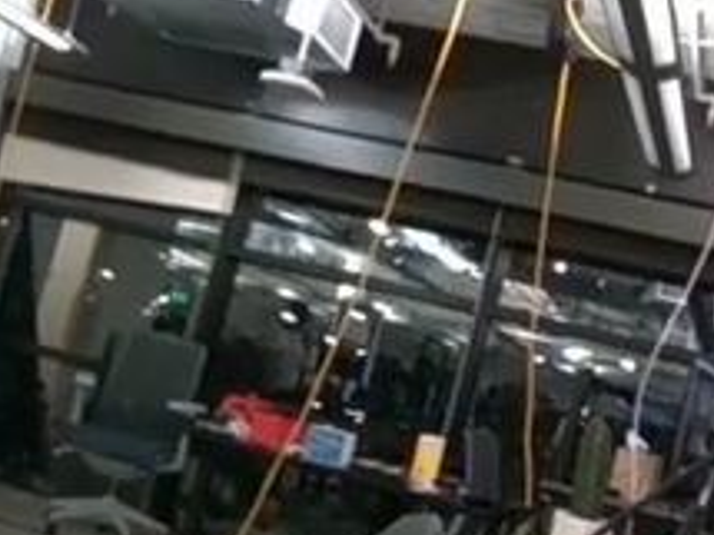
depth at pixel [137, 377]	5.13 m
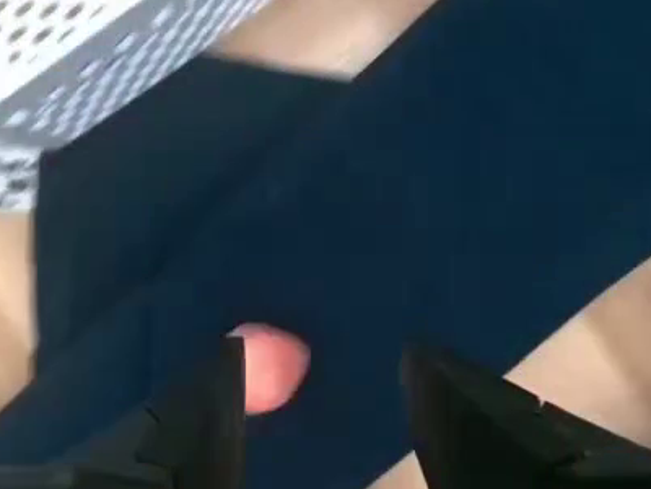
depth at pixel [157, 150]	0.19 m
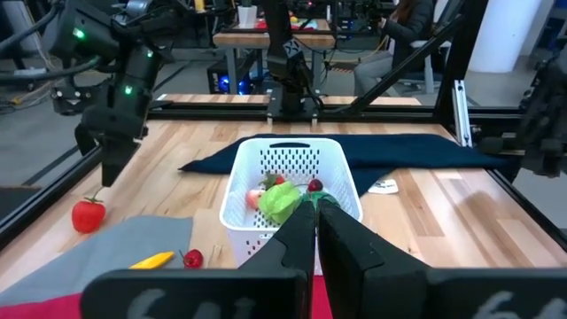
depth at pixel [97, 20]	0.35 m
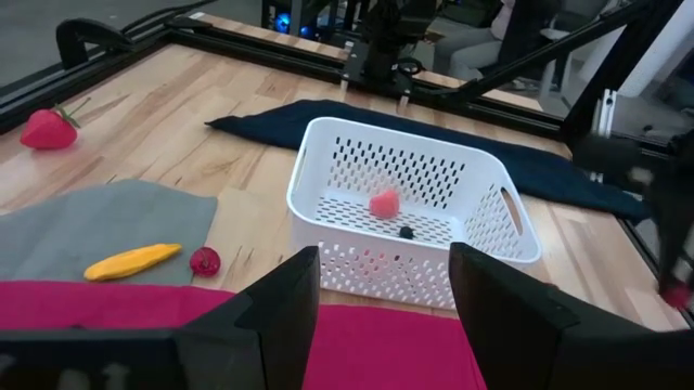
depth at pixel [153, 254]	0.27 m
